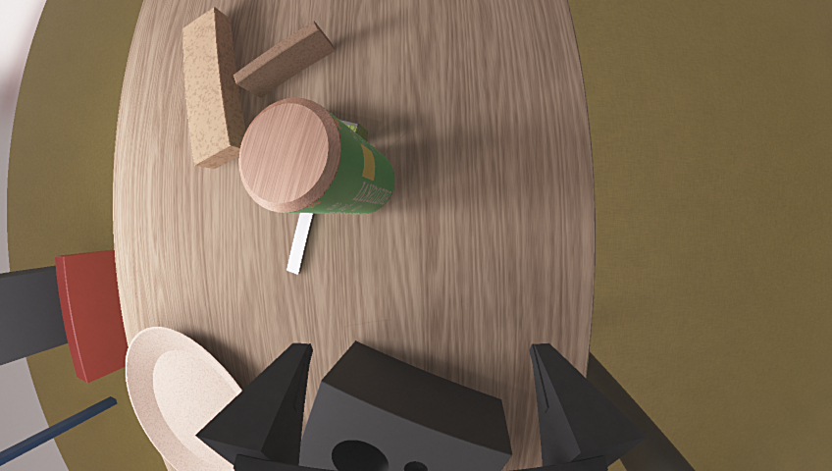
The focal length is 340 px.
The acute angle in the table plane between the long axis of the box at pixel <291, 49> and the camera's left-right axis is 26°.
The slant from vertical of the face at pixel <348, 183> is 0°.
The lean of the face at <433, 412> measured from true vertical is 0°.
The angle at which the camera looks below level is 82°.
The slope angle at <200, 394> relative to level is 0°.
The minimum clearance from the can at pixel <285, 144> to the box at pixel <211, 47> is 0.089 m.
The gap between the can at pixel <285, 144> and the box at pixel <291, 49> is 0.094 m.
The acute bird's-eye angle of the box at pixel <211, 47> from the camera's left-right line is 73°.
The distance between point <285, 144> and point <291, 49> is 0.153 m.
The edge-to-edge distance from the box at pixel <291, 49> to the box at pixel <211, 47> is 0.021 m.
